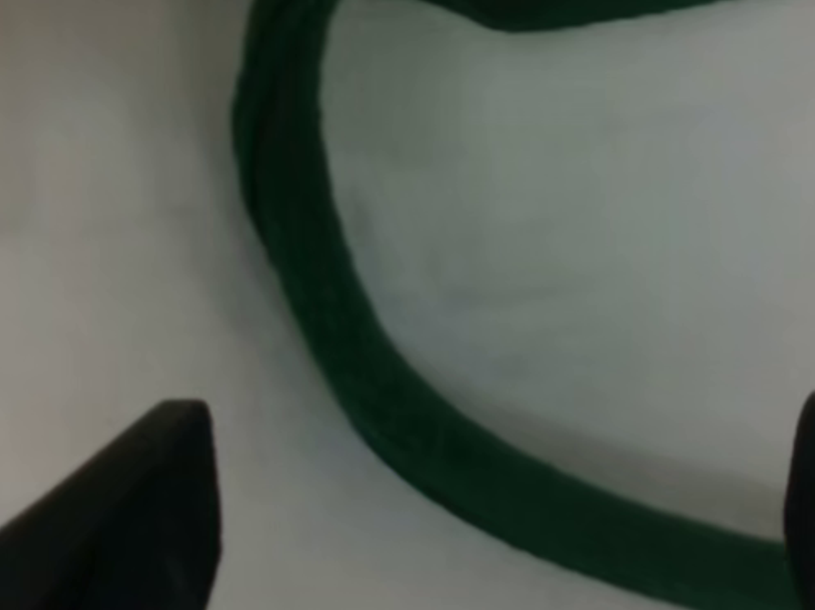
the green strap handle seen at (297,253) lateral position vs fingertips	4 centimeters to the left
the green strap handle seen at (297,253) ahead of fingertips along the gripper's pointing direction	6 centimeters
